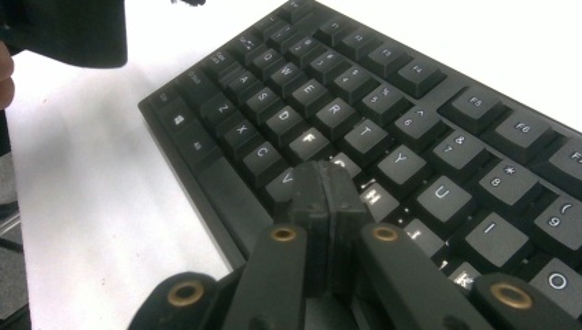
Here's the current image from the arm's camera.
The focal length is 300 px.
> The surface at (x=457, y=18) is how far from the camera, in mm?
180 millimeters
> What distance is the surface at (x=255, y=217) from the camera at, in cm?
11.7 centimeters
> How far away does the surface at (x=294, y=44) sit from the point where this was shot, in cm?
16.9 centimeters
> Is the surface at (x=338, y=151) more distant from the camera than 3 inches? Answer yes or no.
yes
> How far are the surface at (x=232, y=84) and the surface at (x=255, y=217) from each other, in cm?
7.9 centimeters
